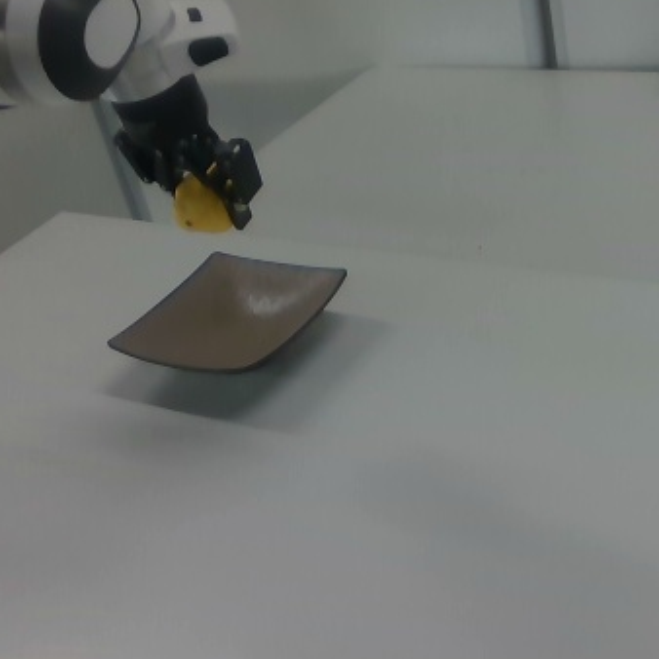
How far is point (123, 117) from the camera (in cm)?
101.9
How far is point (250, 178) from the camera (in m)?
1.08
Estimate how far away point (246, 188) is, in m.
1.08
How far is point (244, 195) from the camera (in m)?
1.07
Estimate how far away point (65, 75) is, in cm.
85.5
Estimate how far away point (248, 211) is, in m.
1.11
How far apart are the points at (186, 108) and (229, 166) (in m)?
0.06
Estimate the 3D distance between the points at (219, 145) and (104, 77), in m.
0.18
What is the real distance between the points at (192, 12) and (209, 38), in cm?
3.5
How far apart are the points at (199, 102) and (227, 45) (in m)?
0.07
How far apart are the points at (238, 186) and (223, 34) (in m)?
0.14
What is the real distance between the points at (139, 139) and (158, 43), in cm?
10.1
